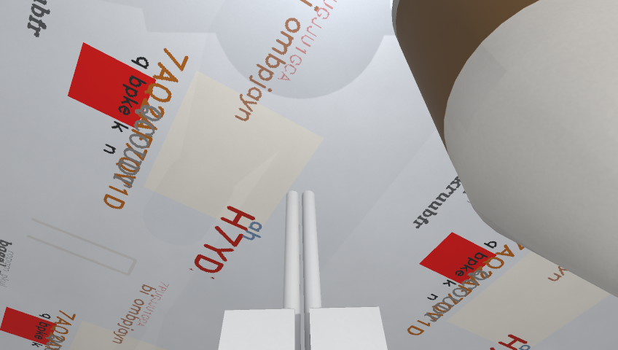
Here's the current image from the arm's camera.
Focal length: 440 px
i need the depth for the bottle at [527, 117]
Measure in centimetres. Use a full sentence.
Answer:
The distance from the camera to the bottle at [527, 117] is 8.2 centimeters.
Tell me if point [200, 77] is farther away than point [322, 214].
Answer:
no
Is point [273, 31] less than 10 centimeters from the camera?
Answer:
no
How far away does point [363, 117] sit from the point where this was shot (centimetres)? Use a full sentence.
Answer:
The distance from the camera to point [363, 117] is 23.4 centimeters.
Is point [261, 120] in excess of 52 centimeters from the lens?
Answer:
no
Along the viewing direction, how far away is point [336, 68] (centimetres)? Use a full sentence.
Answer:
From where the picture was taken, point [336, 68] is about 21.9 centimeters away.
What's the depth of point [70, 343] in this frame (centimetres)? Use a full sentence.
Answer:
The z-distance from the camera to point [70, 343] is 35.6 centimeters.
